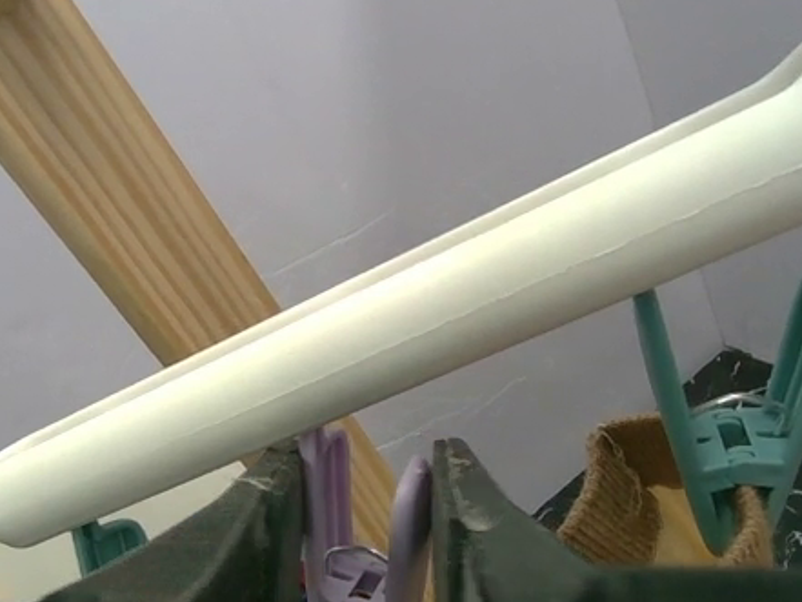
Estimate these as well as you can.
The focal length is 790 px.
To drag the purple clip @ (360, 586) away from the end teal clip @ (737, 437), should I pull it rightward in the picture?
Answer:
no
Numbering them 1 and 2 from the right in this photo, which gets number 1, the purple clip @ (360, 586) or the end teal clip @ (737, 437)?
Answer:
the end teal clip
